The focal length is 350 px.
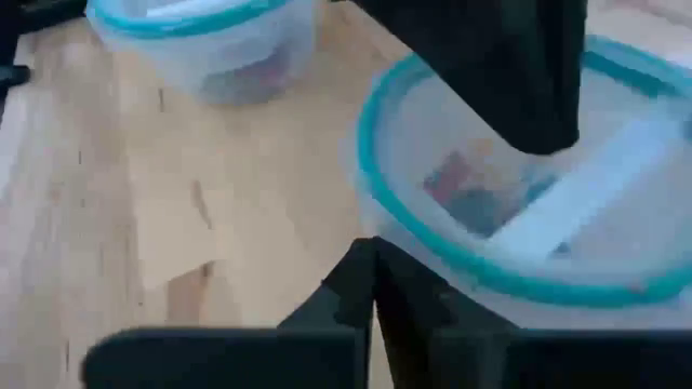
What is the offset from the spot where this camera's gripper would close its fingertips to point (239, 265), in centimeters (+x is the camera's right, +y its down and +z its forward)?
(-6.8, 1.9, 8.0)

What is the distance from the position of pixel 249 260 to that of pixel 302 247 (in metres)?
0.030

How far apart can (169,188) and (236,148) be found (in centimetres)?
5.0

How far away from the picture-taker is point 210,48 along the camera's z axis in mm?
214

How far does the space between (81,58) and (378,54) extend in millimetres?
277

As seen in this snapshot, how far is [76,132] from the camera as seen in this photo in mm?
264

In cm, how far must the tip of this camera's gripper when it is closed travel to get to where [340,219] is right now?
9.2

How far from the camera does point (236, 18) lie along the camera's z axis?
0.660ft

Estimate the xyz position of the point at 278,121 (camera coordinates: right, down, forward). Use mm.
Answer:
(-48, -53, 252)

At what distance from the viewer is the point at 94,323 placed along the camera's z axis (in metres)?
0.177

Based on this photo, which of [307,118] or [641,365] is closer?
[641,365]

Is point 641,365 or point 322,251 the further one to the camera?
point 322,251

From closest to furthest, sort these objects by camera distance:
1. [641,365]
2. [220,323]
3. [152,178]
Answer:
[641,365] < [220,323] < [152,178]

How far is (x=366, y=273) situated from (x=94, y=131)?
0.277 meters

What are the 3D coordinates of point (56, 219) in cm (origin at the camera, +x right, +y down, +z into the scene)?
(-18.2, 1.5, 21.8)

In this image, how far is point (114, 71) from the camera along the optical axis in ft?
1.005

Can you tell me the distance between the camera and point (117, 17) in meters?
0.199

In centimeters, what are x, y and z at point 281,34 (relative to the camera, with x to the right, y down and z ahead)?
(-4.4, -11.1, 24.0)

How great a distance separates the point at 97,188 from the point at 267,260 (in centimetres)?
13.4

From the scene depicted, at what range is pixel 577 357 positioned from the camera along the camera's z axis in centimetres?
3.4

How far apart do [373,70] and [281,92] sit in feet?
0.243

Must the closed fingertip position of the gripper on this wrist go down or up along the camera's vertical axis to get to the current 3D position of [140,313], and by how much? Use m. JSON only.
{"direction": "down", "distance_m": 0.042}

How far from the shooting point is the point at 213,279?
0.610ft

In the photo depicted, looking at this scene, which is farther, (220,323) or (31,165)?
(31,165)

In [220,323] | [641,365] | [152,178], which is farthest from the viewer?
[152,178]

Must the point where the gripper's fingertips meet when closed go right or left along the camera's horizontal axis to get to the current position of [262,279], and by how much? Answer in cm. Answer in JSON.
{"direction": "left", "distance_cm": 5.4}

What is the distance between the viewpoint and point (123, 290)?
0.187 metres
